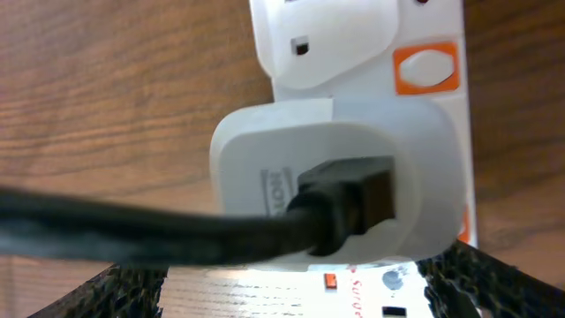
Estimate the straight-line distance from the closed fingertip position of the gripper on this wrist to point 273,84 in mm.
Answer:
62

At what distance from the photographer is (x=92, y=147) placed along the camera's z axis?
0.170 m

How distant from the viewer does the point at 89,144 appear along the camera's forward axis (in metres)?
0.170

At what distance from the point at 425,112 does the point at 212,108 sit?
0.102 m

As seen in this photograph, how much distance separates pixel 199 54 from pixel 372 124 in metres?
0.106

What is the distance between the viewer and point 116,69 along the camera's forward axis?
15.7cm

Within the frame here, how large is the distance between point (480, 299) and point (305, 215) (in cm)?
7.6

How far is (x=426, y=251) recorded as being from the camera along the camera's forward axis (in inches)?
2.79

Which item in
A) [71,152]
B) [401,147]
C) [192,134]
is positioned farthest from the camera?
[71,152]

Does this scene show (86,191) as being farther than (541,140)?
Yes

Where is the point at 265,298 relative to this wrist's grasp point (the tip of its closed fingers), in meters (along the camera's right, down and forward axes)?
(-0.007, 0.039, 0.055)

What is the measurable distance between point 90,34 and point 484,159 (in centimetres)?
20.4

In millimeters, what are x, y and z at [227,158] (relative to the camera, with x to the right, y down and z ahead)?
(-14, 0, 79)

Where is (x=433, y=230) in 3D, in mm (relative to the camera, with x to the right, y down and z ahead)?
(37, 17, 68)

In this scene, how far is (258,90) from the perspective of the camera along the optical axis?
13.5 centimetres

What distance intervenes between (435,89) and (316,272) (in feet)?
0.260

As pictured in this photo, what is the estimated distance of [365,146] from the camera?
0.066m

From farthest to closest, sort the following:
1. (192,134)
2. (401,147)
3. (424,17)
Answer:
(192,134) > (424,17) > (401,147)

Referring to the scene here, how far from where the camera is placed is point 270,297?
0.149m

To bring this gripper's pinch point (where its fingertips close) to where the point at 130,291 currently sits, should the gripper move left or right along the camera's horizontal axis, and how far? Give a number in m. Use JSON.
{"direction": "left", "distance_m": 0.043}

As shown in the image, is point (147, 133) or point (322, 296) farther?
point (147, 133)

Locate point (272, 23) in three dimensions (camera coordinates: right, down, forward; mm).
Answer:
(-3, -46, 98)

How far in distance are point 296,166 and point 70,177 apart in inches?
6.81

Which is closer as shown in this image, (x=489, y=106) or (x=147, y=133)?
(x=489, y=106)

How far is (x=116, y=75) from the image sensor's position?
157 mm

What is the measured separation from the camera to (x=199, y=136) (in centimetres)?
14.8

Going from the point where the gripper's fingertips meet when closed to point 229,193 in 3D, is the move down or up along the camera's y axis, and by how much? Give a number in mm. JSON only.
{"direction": "up", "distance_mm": 25}
